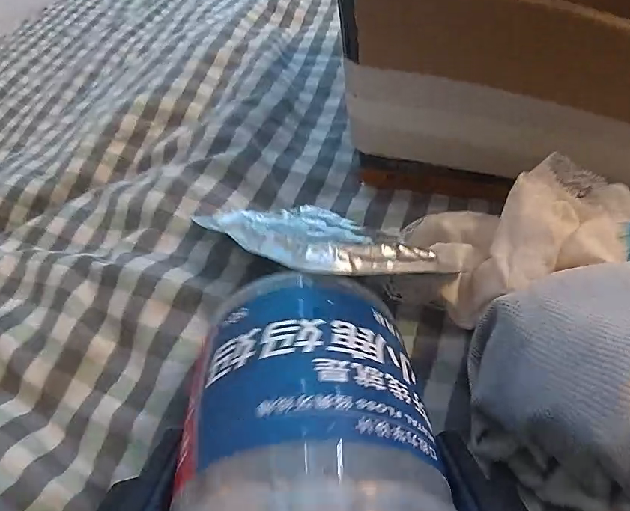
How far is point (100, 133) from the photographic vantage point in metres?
0.265

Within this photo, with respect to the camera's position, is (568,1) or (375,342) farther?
(568,1)

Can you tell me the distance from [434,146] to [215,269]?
0.111 m

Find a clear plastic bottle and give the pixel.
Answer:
[314,446]

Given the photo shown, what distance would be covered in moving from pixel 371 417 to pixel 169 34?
1.403ft

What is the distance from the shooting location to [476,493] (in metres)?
0.080

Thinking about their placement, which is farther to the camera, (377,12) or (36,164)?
(36,164)

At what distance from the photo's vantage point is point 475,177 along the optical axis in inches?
8.24

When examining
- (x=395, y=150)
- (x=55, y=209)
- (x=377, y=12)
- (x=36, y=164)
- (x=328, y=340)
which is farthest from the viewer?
(x=36, y=164)

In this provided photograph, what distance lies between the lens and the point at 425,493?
0.242 feet

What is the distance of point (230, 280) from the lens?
0.582 ft

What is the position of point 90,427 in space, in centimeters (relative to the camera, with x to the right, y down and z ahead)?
(-8.1, 5.9, 14.2)

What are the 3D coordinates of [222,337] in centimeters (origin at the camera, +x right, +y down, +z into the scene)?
(-2.5, 2.1, 11.9)

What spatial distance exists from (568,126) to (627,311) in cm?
9.9

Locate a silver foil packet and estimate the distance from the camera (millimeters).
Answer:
[320, 239], 170 millimeters

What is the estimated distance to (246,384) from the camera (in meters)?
0.094

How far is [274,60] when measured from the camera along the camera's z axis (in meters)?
0.307

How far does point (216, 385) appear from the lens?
0.327 ft

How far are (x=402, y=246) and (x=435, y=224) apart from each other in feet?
0.072
